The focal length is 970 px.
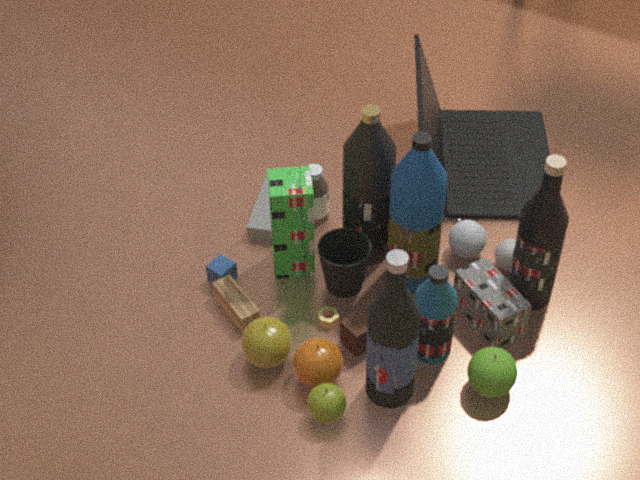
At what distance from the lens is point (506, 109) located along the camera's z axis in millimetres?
2025

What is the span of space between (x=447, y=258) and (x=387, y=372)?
354 mm

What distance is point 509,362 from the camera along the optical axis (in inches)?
58.33

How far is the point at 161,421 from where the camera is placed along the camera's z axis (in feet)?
4.903

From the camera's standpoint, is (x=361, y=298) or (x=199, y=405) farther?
(x=361, y=298)

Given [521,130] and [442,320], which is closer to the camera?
[442,320]

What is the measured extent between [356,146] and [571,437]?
1.833 ft

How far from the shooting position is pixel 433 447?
1455 millimetres

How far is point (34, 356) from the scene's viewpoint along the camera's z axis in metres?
1.586

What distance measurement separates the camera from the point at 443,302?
1468mm

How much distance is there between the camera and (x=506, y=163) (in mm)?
1886

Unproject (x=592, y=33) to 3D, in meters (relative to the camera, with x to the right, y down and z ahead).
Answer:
(0.623, -0.472, 2.217)

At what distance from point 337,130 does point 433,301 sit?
622mm

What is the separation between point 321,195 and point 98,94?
0.630 meters

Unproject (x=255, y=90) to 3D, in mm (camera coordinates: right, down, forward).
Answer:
(-139, -321, 2083)

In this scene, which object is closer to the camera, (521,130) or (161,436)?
(161,436)

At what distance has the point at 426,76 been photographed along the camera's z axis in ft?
6.149
